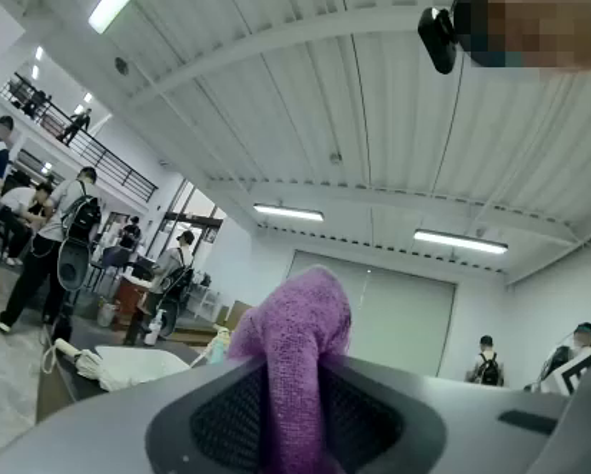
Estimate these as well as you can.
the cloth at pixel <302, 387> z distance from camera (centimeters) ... 8.6
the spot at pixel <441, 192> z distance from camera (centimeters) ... 226.4
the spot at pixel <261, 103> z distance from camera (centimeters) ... 196.5
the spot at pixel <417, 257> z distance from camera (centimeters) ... 405.8
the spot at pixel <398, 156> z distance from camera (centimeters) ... 205.5
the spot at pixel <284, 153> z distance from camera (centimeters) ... 259.9
